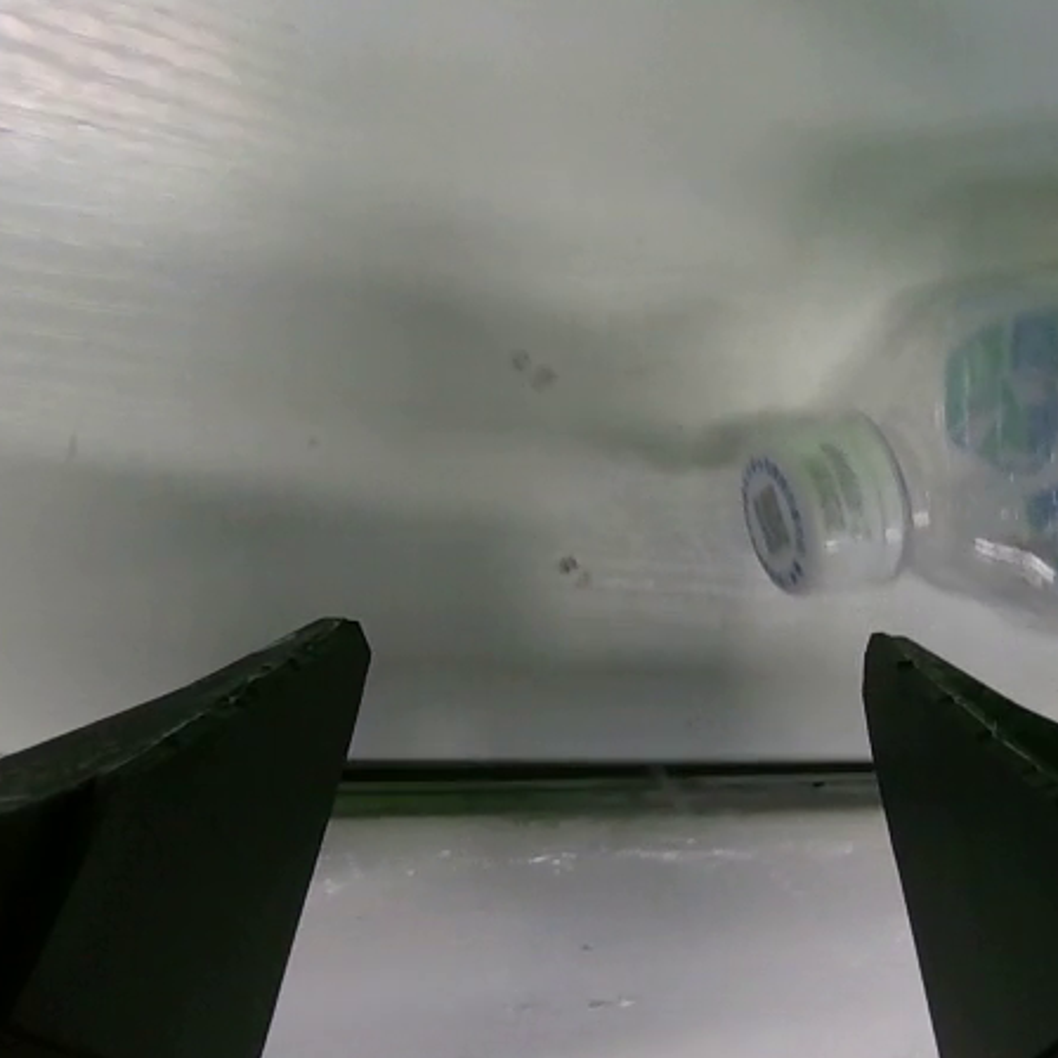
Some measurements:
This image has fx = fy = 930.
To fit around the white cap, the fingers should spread 0.030 meters.
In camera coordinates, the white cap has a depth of 0.153 meters.
